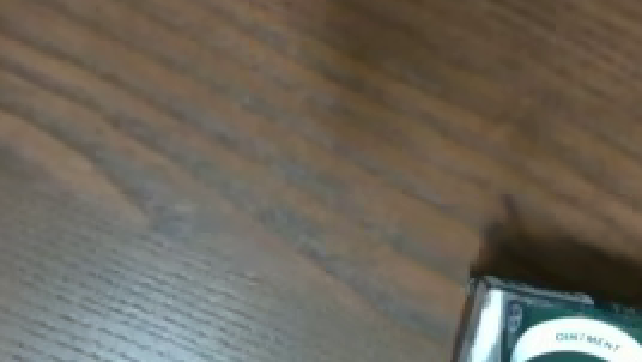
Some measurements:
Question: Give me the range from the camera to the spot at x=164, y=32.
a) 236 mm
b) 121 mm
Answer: a

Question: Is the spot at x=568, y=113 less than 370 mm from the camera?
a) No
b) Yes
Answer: b

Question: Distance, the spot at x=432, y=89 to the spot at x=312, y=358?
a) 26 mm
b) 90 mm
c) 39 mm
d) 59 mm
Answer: b

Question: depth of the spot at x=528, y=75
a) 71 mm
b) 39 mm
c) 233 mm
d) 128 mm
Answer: c

